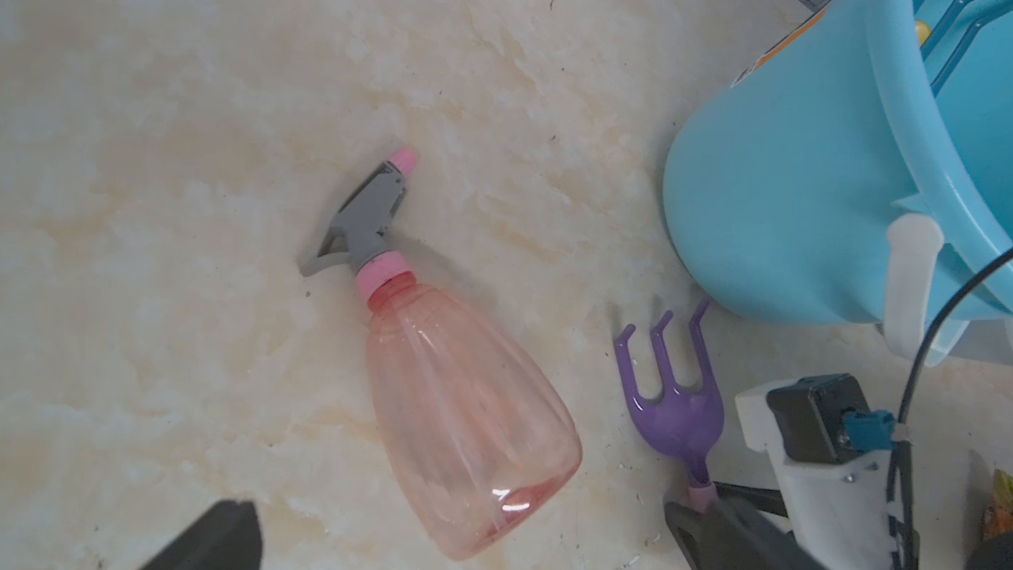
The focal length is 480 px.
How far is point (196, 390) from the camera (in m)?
0.240
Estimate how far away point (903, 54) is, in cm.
19.0
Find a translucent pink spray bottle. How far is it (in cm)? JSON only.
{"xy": [475, 423], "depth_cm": 20.7}
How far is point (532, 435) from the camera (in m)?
0.215
